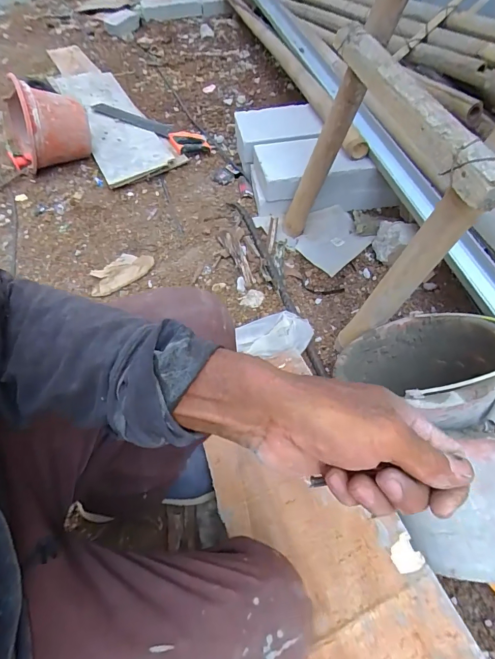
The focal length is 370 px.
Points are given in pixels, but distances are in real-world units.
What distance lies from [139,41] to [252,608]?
2167 millimetres

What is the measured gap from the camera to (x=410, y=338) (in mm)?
758

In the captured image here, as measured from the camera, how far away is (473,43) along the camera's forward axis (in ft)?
3.069

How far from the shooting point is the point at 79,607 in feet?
1.252

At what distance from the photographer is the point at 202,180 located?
1.227 m

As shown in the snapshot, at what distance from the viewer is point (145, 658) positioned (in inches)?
14.99

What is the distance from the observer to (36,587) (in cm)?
37.2

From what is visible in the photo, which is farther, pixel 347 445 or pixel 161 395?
pixel 161 395

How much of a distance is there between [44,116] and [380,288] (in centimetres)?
112.2

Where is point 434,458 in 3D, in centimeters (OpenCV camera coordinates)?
(11.7, 8.0, 23.3)

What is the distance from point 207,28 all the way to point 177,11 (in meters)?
0.293

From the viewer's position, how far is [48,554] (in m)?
0.380

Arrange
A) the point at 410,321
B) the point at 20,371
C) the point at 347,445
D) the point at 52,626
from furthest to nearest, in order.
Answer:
the point at 410,321 → the point at 52,626 → the point at 20,371 → the point at 347,445

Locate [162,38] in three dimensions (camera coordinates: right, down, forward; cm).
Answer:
(-41.8, -143.2, 174.1)

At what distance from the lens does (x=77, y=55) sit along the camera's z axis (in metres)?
1.601

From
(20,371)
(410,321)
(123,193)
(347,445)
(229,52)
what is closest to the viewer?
(347,445)

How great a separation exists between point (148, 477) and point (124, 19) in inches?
87.83

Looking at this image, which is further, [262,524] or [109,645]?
[262,524]

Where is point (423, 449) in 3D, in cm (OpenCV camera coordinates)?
(11.0, 7.4, 23.2)

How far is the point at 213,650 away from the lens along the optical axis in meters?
0.394

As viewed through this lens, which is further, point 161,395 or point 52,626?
point 52,626

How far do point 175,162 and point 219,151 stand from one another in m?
0.209

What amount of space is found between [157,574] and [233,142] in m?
1.327
